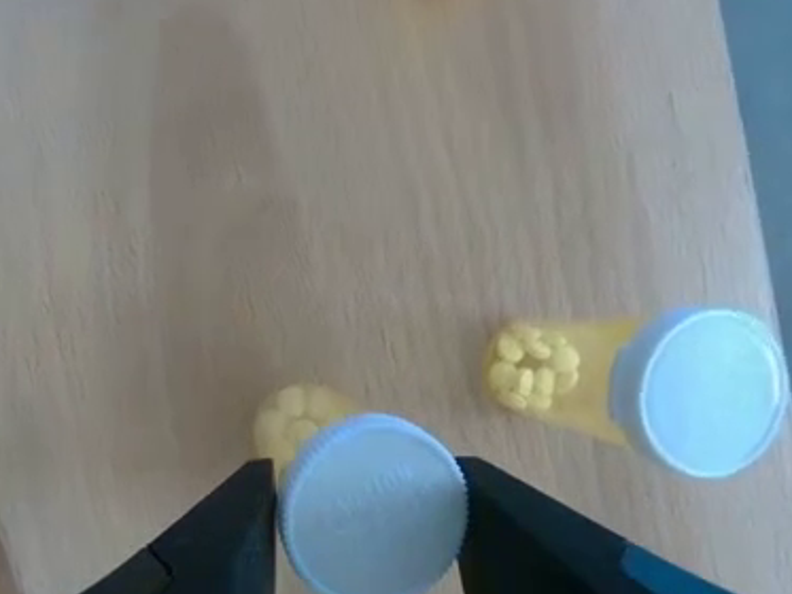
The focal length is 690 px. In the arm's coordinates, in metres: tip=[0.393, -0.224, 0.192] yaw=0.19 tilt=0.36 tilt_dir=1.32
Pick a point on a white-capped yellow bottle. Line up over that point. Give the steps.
White-capped yellow bottle: pixel (364, 508)
Where the gripper would land: (375, 485)
Offset right in the image ≈ -0.004 m
Offset up in the image ≈ 0.000 m
Image right, in the arm's axes = (cos(yaw), sin(yaw)) = (cos(0.19), sin(0.19)) = (0.982, 0.189)
Image up, in the arm's axes = (-sin(yaw), cos(yaw)) = (-0.189, 0.982)
Move = offset right × image right + offset up × image up = -0.004 × (0.982, 0.189) + 0.000 × (-0.189, 0.982) = (-0.004, -0.001) m
Goal = tip + move = (0.393, -0.224) + (-0.004, -0.001) = (0.389, -0.225) m
Distance to move = √((-0.004)² + (-0.001)²) = 0.004 m
Already lined up (within 0.02 m)? 0.004 < 0.02, so yes
